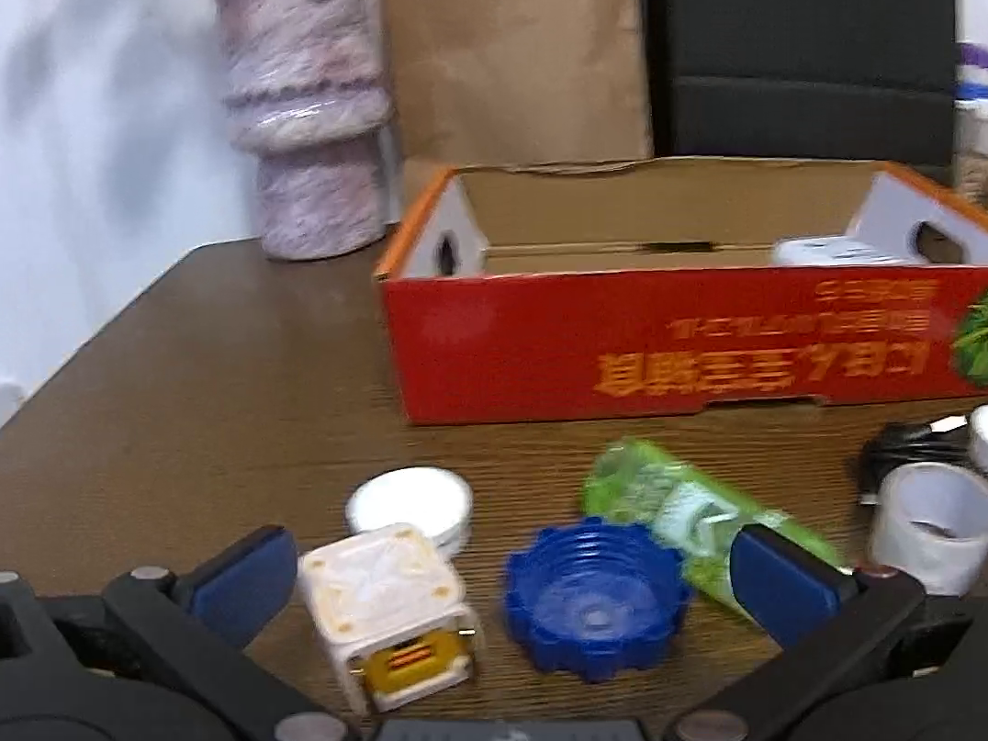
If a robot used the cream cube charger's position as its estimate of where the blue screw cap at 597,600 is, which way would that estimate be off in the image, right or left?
left
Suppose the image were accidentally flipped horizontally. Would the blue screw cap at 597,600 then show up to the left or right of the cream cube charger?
left
